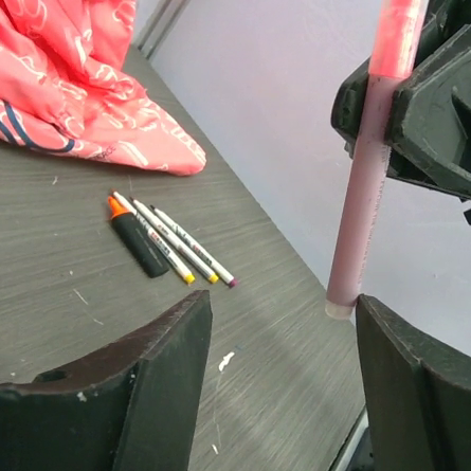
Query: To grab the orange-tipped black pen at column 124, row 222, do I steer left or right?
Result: left
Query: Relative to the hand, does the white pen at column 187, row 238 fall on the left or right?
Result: left
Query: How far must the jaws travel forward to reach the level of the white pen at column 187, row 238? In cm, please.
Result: about 24 centimetres
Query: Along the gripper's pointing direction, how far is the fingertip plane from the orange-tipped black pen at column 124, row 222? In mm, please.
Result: about 210 millimetres
